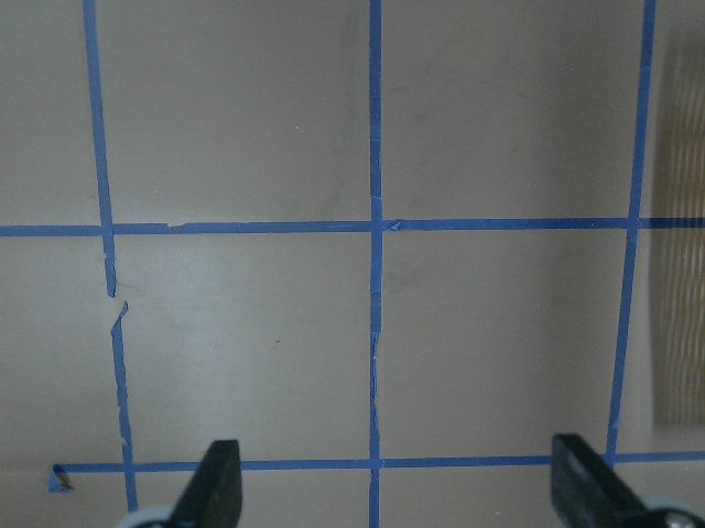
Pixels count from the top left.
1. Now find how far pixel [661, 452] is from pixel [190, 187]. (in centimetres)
About 53.1 cm, straight-line.
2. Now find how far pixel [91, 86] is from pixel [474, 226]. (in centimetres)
About 35.8 cm, straight-line.
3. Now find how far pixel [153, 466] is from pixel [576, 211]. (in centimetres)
About 47.8 cm, straight-line.
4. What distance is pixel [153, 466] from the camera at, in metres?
Depth: 0.511 m.
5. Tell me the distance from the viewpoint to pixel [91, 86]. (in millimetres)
It's 441 mm away.
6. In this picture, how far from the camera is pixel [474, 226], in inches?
The camera is 18.5 in from pixel [474, 226].
